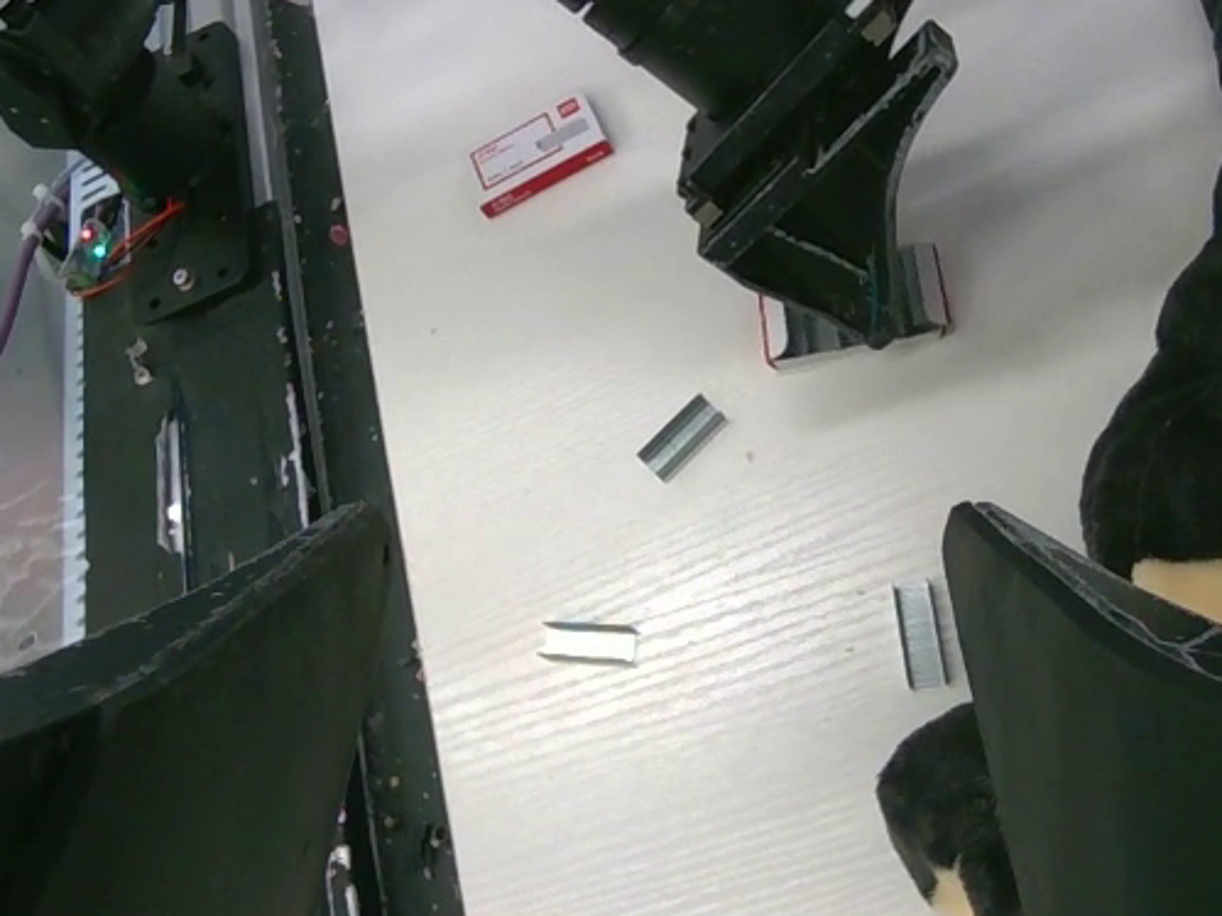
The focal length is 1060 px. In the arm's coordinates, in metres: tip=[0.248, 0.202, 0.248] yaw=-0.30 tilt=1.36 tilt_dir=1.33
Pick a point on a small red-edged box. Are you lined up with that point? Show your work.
Small red-edged box: pixel (554, 143)
Spot straight below the gripper: (862, 756)
Gap right in the image ≈ -0.121 m
Gap up in the image ≈ 0.279 m
Image right, in the arm's axes = (cos(yaw), sin(yaw)) = (cos(-0.30), sin(-0.30)) = (0.955, -0.296)
Image up, in the arm's axes = (-sin(yaw), cos(yaw)) = (0.296, 0.955)
Move = gap right × image right + gap up × image up = -0.121 × (0.955, -0.296) + 0.279 × (0.296, 0.955) = (-0.033, 0.302) m
New position = tip + move = (0.248, 0.202) + (-0.033, 0.302) = (0.215, 0.504) m
Distance to move = √((-0.033)² + 0.302²) = 0.304 m
Lined up (within 0.02 m)? 0.304 ≥ 0.02, so no
